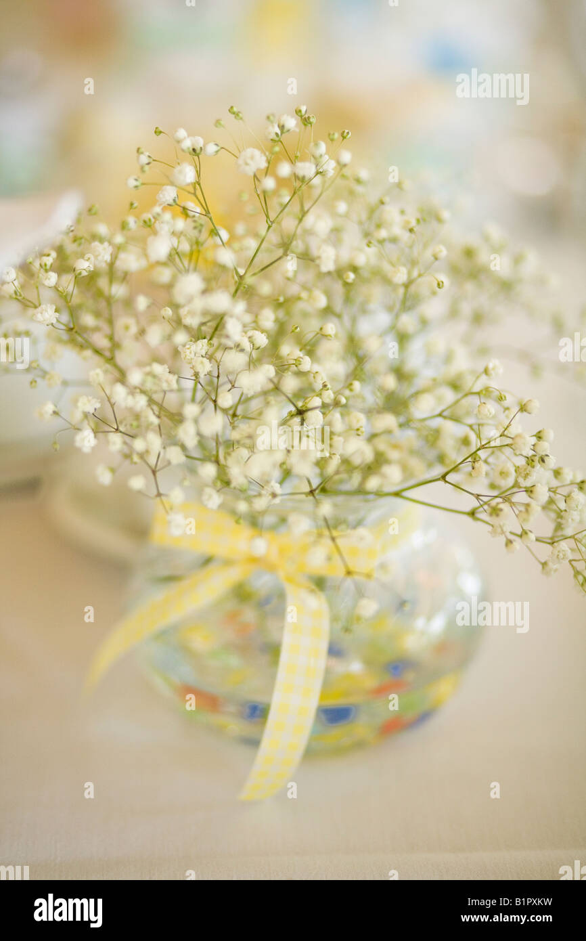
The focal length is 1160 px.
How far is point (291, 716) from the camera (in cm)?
40.2
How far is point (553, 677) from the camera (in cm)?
46.9
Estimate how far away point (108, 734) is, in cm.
44.5
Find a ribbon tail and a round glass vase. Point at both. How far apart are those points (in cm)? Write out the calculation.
Ribbon tail: at (291, 692), depth ~ 40.0 cm
Round glass vase: at (358, 650), depth ~ 42.6 cm
Offset in the image plane ~ 2.7 cm
Depth offset = 42.6 - 40.0 = 2.6 cm
Straight-line distance = sqrt(offset in the image plane**2 + depth offset**2) = sqrt(2.7**2 + 2.6**2) = 3.7 cm
